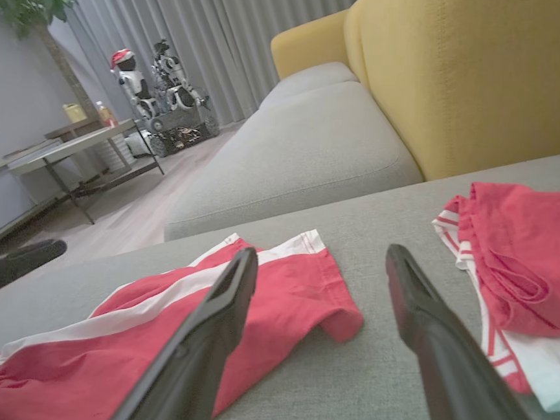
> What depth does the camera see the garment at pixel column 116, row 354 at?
about 0.25 metres
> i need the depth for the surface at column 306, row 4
about 3.34 metres
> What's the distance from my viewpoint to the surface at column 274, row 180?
about 0.66 metres
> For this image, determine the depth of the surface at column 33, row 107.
about 2.97 metres
